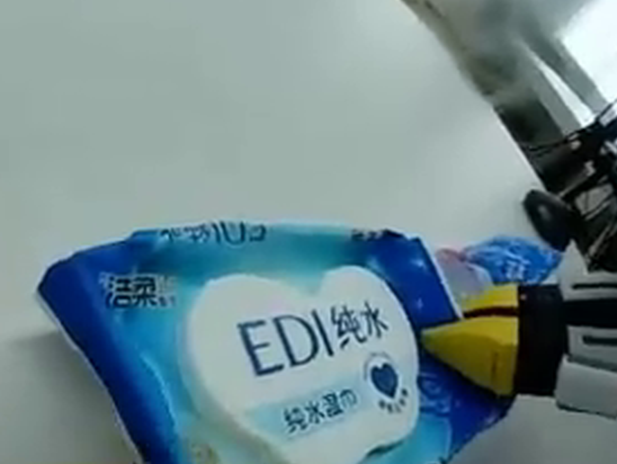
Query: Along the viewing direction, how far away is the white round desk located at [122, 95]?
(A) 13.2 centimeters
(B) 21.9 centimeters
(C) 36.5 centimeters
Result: B
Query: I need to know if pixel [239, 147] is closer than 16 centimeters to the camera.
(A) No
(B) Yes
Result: A
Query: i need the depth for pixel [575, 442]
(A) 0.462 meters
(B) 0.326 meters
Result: B
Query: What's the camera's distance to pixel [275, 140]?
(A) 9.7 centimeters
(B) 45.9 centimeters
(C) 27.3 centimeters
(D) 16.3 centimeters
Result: C
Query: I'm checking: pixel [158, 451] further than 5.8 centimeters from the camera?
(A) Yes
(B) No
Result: A
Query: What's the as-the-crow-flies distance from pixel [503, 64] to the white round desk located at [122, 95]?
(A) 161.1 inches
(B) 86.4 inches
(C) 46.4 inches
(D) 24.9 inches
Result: B
